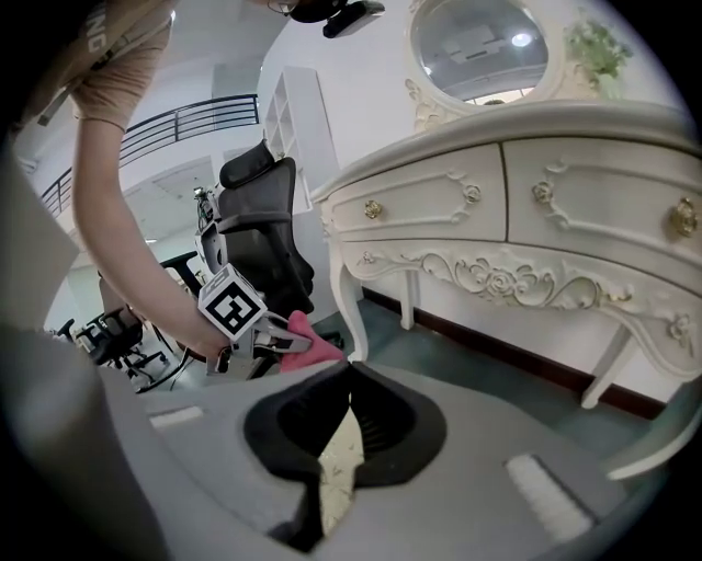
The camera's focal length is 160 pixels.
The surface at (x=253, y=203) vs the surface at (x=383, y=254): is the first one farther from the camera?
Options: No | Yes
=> Yes
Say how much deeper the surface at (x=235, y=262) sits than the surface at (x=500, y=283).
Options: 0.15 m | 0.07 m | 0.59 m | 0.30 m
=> 0.59 m
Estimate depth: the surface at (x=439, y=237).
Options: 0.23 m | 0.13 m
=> 0.23 m
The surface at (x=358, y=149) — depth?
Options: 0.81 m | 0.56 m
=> 0.81 m
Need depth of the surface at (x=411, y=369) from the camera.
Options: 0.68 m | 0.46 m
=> 0.68 m
